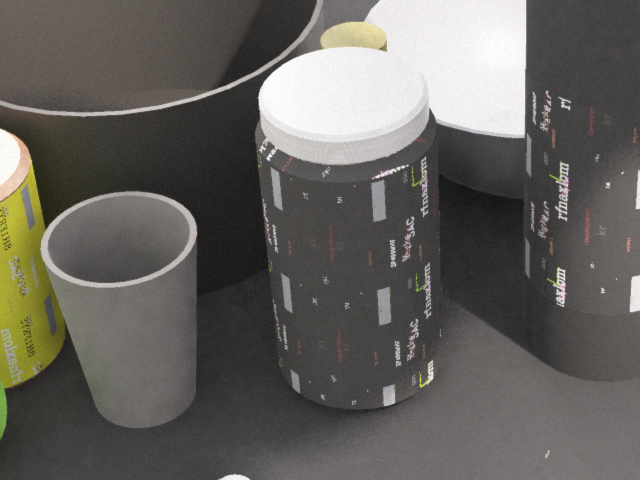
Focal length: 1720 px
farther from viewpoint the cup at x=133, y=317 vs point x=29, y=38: point x=29, y=38
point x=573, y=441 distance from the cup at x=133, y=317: 20.1 cm
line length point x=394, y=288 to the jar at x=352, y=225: 4.2 cm
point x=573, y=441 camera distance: 76.0 cm
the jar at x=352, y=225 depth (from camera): 71.2 cm
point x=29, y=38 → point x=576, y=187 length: 36.2 cm
